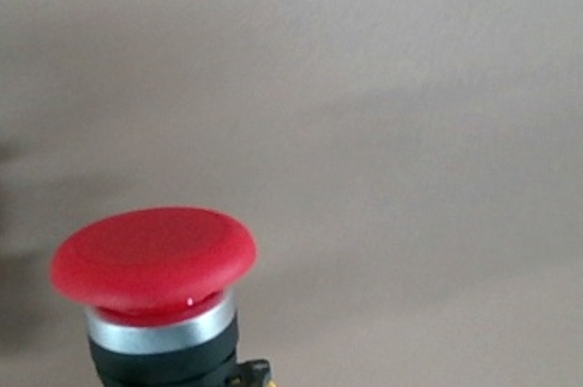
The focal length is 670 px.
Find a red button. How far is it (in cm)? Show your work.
Position in the image: (153, 266)
Edges: (53, 283), (255, 249)
Apparent span = √((255 − 53)² + (283 − 249)²) = 205 px
True span ≈ 3.9 cm
Depth = focal length × true span / apparent span = 670 × 3.9 / 205 = 12.7 cm
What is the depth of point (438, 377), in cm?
25.3
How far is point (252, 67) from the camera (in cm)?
20.9
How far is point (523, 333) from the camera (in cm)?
24.9
